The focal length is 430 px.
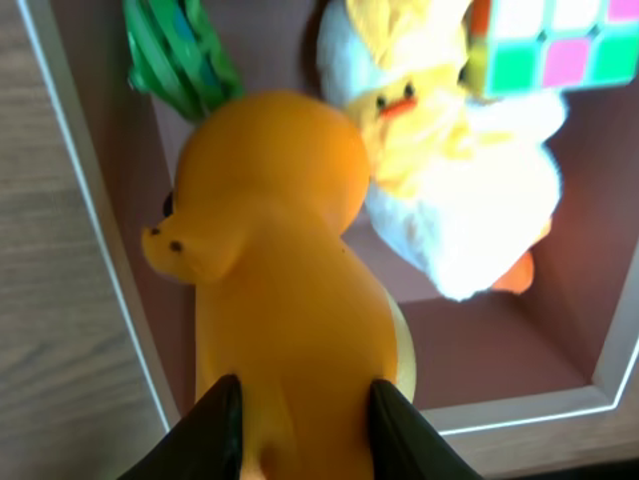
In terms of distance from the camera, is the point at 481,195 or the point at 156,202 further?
the point at 156,202

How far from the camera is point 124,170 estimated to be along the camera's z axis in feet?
0.47

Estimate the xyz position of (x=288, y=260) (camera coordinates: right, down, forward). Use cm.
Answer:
(-0.7, 0.5, 9.4)

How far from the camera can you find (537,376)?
20.7 centimetres

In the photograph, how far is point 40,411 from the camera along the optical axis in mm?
273

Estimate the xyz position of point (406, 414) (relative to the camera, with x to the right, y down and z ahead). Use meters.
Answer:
(0.015, 0.030, 0.075)

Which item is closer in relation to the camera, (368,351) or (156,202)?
(368,351)

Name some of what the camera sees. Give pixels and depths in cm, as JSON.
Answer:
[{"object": "green toy", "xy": [180, 60], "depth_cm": 14.5}, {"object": "colour cube", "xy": [559, 40], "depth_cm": 14.8}, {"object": "orange toy", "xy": [280, 267], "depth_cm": 9.3}]

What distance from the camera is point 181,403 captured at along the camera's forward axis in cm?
17.4

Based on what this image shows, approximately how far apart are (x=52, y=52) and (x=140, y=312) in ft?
0.27

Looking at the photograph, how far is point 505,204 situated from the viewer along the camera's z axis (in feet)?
0.52

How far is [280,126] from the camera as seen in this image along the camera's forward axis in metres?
0.12

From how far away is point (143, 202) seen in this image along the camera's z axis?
16.2 centimetres

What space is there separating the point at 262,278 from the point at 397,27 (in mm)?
102

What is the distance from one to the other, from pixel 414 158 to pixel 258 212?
7.3cm

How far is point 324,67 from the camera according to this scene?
0.16 metres

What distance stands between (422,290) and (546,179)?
11.4 centimetres
